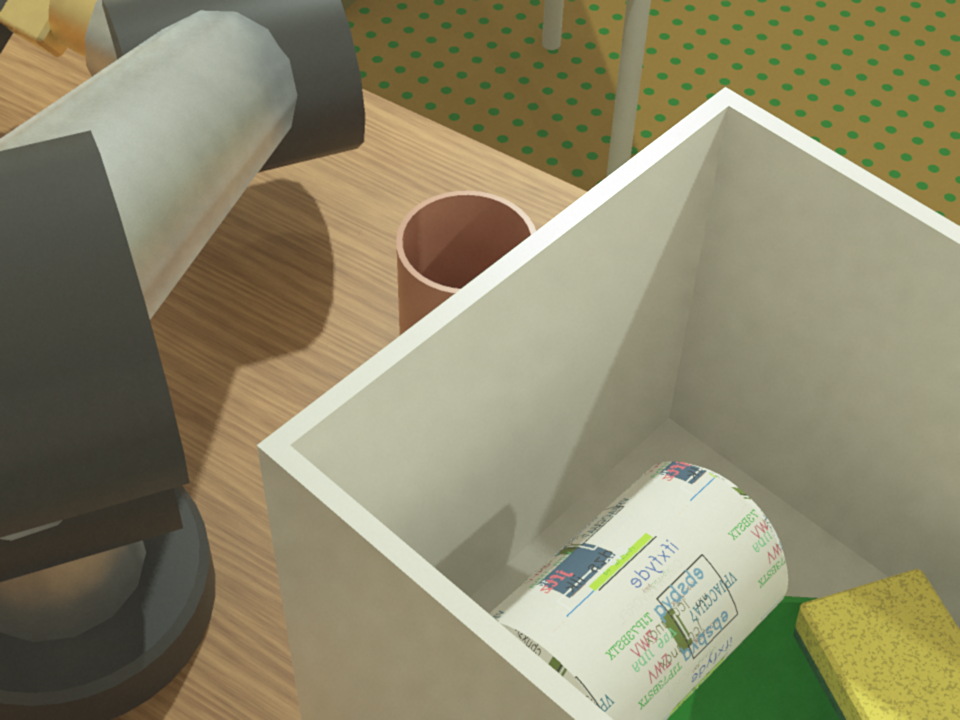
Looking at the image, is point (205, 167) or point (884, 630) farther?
point (884, 630)

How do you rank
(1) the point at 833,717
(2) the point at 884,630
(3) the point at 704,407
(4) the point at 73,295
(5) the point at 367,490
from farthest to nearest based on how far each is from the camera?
(3) the point at 704,407 → (1) the point at 833,717 → (2) the point at 884,630 → (5) the point at 367,490 → (4) the point at 73,295

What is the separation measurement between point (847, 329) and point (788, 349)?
42mm

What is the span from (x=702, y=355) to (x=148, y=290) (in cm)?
33.1

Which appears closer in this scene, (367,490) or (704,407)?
(367,490)

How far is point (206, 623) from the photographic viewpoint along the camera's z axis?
71.9cm

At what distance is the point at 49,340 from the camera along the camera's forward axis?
15.35 inches

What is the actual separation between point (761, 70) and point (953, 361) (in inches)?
68.01

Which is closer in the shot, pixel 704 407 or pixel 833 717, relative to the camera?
pixel 833 717

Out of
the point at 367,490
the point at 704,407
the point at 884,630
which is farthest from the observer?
the point at 704,407

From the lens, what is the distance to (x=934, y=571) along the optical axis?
718mm

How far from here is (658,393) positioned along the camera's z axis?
772 mm

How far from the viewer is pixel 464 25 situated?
2.34 metres

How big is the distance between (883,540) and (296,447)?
333 millimetres

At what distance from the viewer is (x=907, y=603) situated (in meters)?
0.65

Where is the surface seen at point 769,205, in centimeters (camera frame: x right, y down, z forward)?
(12.4, -6.6, 65.4)

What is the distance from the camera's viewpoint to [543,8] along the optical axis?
2.37 meters

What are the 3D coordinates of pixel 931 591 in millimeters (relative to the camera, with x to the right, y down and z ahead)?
(193, 99, 654)

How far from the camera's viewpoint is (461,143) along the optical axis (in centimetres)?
93.9

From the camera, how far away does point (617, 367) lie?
0.71 metres

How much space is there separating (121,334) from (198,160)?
0.663 ft

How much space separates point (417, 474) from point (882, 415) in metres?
0.22

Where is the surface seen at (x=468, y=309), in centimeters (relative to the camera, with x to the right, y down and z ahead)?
(-0.4, -1.9, 56.6)
